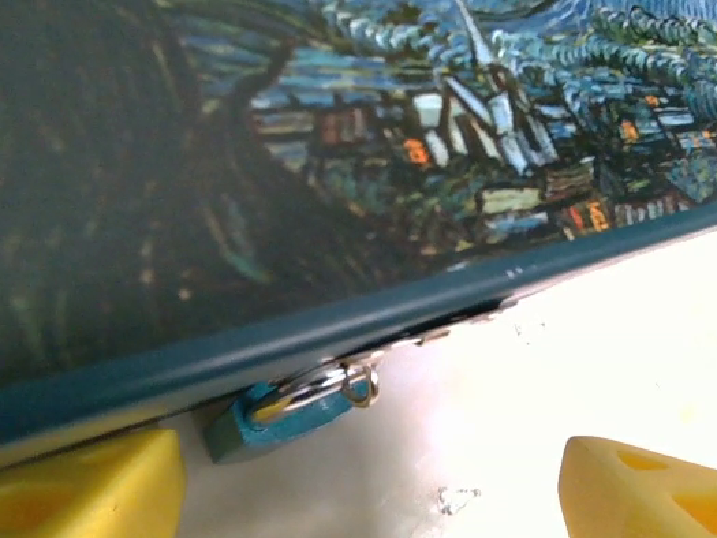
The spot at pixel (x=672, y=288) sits 18.6 centimetres from the camera.
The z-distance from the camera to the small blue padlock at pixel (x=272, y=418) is 9.2 centimetres.
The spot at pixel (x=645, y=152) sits 7.1 centimetres from the camera.
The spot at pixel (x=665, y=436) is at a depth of 15.9 centimetres.
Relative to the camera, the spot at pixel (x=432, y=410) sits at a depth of 12.8 centimetres.
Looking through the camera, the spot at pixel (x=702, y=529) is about 6.1 centimetres away.
